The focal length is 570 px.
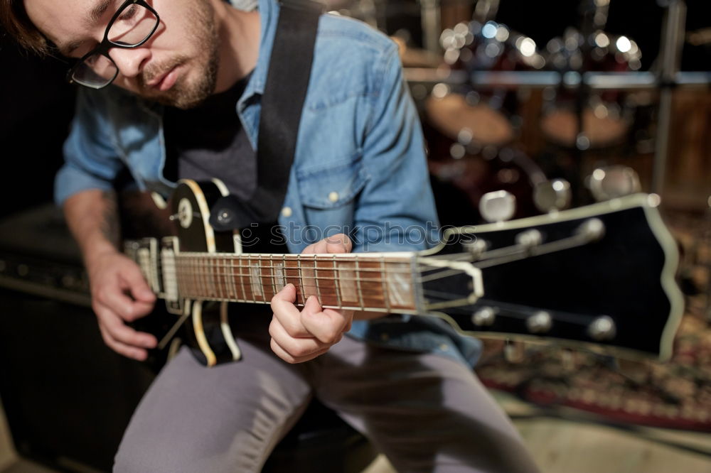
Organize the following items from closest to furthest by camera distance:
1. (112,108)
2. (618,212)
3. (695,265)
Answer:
(618,212) < (112,108) < (695,265)

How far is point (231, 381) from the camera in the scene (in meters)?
0.93

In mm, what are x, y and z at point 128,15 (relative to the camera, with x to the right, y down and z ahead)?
(-300, -292, 754)

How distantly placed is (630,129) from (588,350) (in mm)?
2085

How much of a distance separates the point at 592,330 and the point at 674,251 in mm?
147

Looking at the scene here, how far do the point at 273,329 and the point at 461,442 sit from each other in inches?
15.1

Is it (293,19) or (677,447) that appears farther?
(677,447)

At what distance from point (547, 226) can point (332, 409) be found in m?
0.50

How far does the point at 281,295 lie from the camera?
0.65 meters

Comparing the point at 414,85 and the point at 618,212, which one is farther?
the point at 414,85

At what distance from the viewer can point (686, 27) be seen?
3.11m

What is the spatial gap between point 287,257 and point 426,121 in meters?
1.89

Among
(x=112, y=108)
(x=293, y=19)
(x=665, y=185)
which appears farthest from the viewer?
(x=665, y=185)

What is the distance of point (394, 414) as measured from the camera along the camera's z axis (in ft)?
3.08

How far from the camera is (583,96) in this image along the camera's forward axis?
179 cm

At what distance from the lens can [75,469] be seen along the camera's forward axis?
1521 millimetres

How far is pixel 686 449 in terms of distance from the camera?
1500 millimetres

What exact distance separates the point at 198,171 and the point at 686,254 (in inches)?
83.8

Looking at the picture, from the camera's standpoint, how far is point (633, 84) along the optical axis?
1.95 meters

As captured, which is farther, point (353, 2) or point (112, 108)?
point (353, 2)

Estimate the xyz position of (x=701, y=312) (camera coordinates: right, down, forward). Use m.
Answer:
(1.29, 0.29, 2.14)

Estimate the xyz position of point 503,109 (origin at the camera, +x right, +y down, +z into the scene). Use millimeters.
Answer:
(684, -589, 2637)

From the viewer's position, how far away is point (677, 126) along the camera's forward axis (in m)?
3.51
